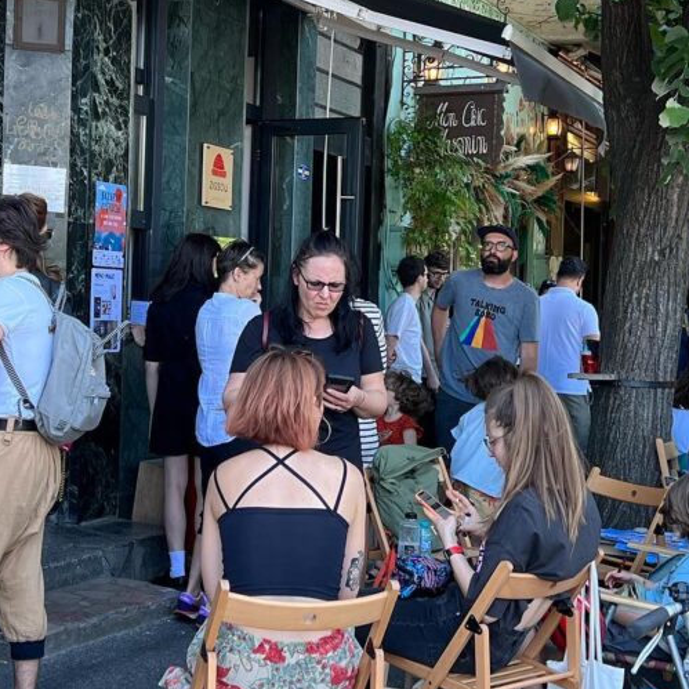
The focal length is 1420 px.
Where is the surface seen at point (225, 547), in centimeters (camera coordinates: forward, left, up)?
(406, 34, -58)

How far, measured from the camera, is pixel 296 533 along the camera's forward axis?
4.02m

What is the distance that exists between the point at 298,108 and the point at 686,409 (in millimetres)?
4119

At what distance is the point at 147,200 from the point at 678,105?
12.1 feet

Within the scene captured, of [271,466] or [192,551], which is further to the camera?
[192,551]

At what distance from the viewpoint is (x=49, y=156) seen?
770 cm

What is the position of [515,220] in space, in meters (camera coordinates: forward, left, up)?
(13.44, -1.59, 1.16)

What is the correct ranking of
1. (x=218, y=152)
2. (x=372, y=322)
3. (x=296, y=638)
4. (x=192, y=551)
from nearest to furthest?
(x=296, y=638)
(x=372, y=322)
(x=192, y=551)
(x=218, y=152)

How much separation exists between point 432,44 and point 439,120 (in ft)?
8.68

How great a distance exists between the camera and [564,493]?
4526 mm

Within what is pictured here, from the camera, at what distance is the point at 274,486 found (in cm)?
403

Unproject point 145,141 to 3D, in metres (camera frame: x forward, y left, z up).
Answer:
(8.65, 1.22, 1.25)

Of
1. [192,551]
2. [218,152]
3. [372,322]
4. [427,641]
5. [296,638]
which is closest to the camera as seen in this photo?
[296,638]

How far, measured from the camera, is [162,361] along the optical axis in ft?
23.7

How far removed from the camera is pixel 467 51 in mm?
9354

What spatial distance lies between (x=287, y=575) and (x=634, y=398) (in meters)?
3.82

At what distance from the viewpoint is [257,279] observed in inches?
265

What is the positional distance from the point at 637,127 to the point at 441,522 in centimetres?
335

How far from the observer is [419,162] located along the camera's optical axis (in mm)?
11790

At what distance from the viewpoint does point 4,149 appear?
298 inches

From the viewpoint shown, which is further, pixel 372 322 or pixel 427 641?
pixel 372 322

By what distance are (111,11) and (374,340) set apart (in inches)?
134

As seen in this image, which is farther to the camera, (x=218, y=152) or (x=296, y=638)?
(x=218, y=152)
